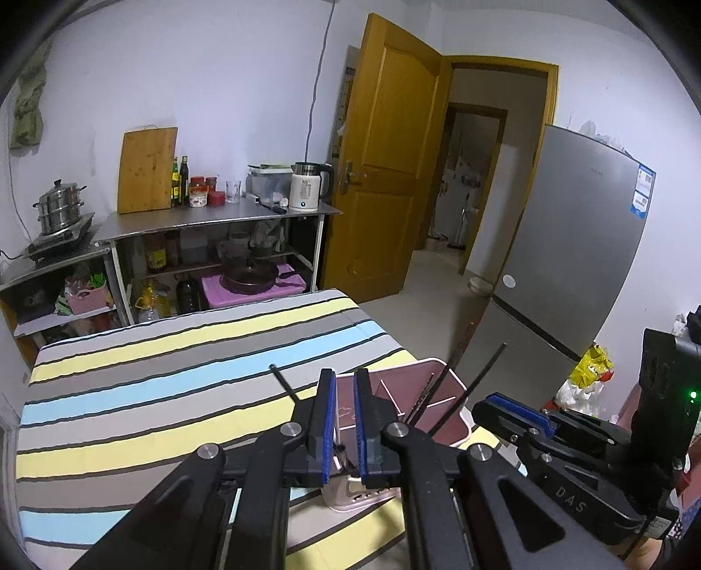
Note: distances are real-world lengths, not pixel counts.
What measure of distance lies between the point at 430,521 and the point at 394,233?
1.91 m

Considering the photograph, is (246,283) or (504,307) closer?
(504,307)

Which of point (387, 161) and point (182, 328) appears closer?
point (182, 328)

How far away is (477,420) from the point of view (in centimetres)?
15.5

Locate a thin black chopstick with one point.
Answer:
(284, 381)

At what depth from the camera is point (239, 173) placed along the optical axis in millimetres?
1319

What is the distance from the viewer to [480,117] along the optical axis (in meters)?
2.31

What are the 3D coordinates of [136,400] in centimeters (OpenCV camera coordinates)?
(-31.9, 14.2, 29.5)

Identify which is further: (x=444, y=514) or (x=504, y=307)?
(x=504, y=307)

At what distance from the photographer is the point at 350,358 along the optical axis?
0.47 m

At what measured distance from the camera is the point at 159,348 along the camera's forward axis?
1.297 feet

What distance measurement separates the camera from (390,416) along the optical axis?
86 mm

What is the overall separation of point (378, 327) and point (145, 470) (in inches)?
19.67

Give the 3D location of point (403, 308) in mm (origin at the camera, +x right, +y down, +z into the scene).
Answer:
(443, 16, 2077)

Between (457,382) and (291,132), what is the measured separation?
1.64 metres

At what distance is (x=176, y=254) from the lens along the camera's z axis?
122.6 cm

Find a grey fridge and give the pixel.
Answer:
(569, 263)

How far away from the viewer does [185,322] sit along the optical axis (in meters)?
0.47

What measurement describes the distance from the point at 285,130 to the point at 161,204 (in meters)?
0.83
